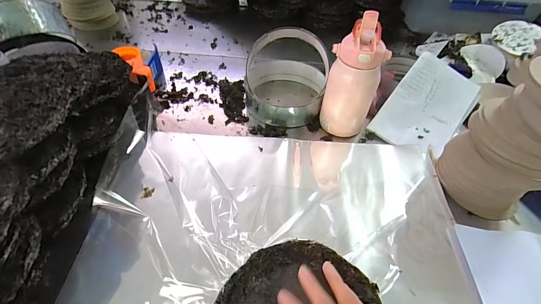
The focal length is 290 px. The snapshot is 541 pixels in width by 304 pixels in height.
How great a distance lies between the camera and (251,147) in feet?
2.008

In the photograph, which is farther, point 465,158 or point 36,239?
point 465,158

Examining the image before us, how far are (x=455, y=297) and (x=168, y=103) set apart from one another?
678 millimetres

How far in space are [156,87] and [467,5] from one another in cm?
96.8

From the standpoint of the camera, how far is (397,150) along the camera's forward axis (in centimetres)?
61.7

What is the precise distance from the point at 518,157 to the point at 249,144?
18.03 inches

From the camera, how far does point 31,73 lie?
1.646 ft

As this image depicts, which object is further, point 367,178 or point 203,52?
point 203,52

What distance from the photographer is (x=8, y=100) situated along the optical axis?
1.314ft

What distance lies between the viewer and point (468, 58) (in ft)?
2.733

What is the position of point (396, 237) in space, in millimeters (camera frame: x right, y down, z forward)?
(217, 146, 490)

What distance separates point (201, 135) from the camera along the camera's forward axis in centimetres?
63.0

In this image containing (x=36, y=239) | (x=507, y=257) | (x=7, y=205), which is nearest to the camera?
(x=7, y=205)

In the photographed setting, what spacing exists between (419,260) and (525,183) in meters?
0.212

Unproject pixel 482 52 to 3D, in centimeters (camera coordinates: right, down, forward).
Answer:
(61.3, -28.9, 82.8)

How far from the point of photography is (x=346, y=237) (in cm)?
49.5

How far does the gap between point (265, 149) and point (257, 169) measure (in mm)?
51

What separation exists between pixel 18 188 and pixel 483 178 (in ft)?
2.208

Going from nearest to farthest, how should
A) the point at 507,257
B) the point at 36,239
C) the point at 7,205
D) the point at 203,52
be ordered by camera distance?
the point at 7,205, the point at 36,239, the point at 507,257, the point at 203,52

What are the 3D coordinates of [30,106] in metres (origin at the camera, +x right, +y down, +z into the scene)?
(-0.335, -0.064, 0.399)

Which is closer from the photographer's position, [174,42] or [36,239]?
[36,239]

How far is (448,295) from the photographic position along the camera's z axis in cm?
42.4

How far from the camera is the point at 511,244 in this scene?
18.33 inches
